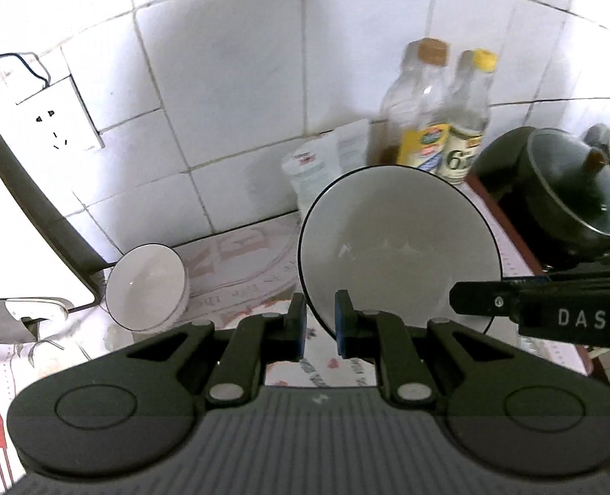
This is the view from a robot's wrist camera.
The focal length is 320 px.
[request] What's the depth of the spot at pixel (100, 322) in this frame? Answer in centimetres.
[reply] I'd estimate 39.6 centimetres.
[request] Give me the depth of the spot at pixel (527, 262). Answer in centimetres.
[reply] The camera is 42.5 centimetres from the spot at pixel (527, 262).
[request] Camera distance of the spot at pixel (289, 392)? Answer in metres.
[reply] 0.063 metres.
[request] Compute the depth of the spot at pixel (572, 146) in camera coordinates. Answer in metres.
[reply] Close to 0.426 metres.
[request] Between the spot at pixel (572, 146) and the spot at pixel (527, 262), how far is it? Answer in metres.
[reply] They're about 0.262 metres apart.
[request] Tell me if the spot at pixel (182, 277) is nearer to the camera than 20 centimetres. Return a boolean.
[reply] false
